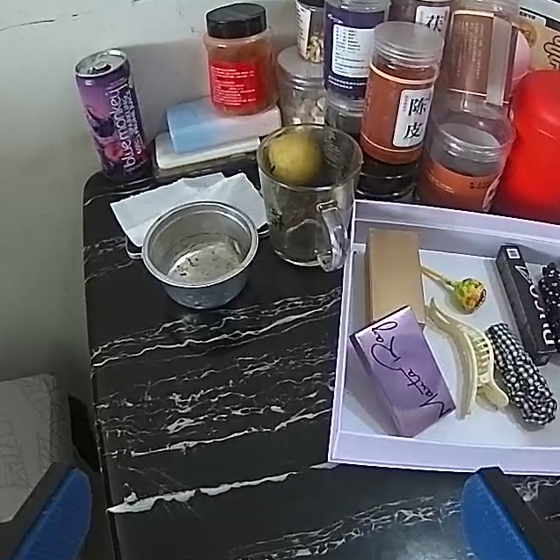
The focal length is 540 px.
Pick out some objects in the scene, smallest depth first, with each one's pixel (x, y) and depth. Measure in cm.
clear spice jar: [403, 72]; 38.9 cm
purple box: [395, 352]; 39.4 cm
brown cardboard box: [395, 282]; 43.8 cm
clear spice jar: [468, 144]; 43.9 cm
purple drink can: [107, 94]; 48.1 cm
clear spice jar: [242, 79]; 49.4 cm
metal bowl: [202, 253]; 51.0 cm
glass mug: [309, 173]; 52.2 cm
clear spice jar: [301, 92]; 52.3 cm

